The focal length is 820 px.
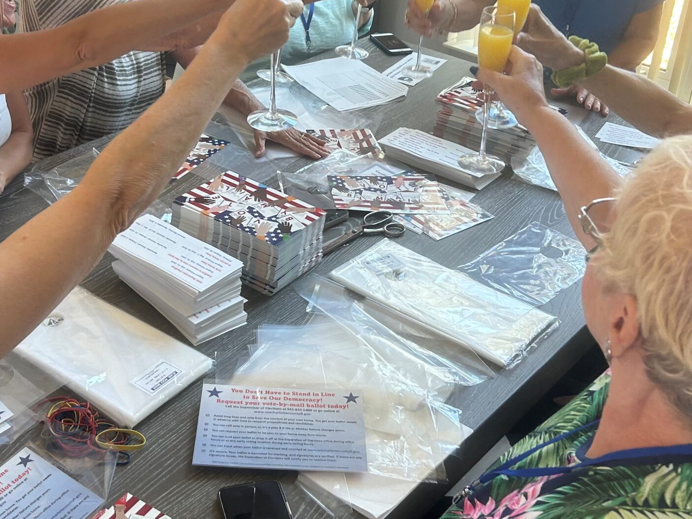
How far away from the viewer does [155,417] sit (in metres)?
1.30

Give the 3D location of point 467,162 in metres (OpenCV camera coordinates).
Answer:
(0.30, -0.24, 2.06)

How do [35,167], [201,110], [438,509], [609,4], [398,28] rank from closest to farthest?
[201,110]
[438,509]
[35,167]
[609,4]
[398,28]

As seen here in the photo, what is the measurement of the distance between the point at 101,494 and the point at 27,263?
38cm

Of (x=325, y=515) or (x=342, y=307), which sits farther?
(x=342, y=307)

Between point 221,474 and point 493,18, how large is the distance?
1.30 meters

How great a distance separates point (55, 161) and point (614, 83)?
1455 millimetres

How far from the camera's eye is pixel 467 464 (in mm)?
1333

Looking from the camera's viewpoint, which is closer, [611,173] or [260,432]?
[260,432]

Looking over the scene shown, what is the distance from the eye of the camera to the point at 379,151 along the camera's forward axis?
212 centimetres

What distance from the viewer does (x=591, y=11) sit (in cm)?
291

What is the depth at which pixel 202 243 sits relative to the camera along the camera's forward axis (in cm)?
156

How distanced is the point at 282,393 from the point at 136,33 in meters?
0.86

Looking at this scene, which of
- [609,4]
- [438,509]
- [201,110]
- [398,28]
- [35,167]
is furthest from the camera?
[398,28]

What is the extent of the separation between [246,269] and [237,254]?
35mm

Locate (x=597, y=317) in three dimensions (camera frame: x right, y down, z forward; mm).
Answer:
(322, 71, 1099)

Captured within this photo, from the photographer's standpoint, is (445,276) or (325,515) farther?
(445,276)

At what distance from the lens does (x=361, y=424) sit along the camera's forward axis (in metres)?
1.32

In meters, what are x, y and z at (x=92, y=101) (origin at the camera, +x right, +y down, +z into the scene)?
(-0.72, -0.45, 2.23)

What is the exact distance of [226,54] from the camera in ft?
4.11

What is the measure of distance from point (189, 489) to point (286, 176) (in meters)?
0.92

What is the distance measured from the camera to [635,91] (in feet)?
7.11

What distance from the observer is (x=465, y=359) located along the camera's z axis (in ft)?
4.90
